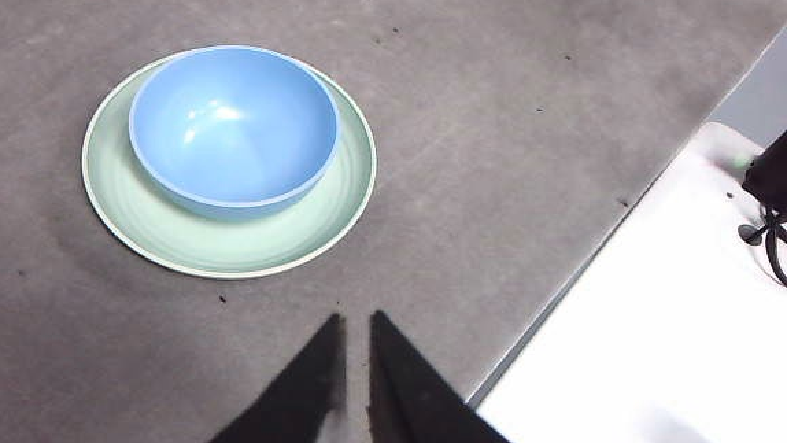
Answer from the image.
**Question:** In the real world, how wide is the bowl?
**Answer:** Best guess: 5.4 inches.

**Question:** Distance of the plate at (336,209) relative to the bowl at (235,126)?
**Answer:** roughly 4.1 inches

